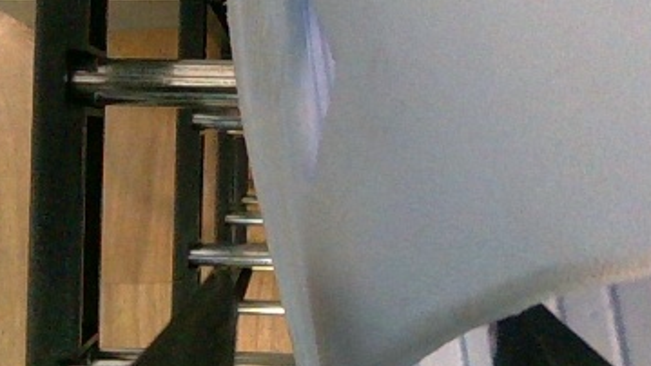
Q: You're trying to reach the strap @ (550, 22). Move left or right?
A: right
